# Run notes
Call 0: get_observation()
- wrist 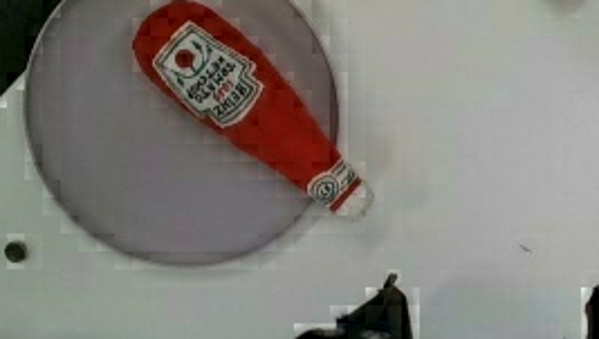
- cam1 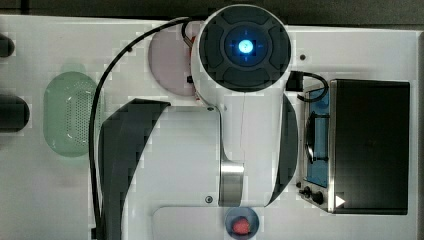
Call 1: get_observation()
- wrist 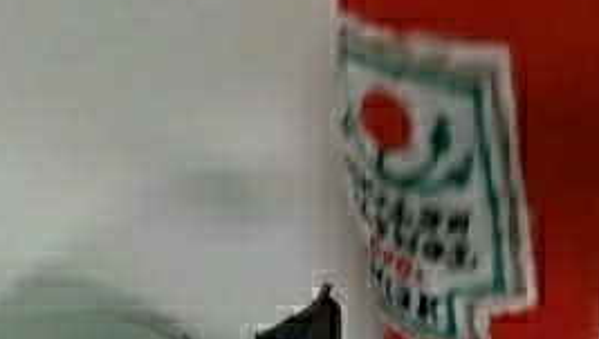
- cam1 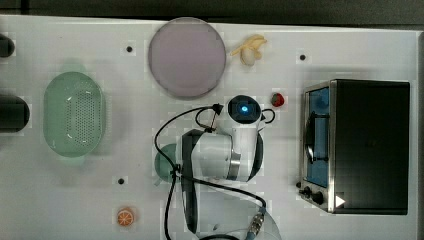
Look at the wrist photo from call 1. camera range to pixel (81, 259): 20.7 centimeters.
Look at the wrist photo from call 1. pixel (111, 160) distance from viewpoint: 20.9 centimeters.
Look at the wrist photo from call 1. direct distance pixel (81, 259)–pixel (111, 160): 3.0 centimeters.
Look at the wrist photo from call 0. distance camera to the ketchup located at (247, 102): 50.7 centimeters.
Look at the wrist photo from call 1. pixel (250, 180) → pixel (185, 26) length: 5.0 centimeters.
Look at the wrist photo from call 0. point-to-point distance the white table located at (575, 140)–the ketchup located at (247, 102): 26.1 centimeters.
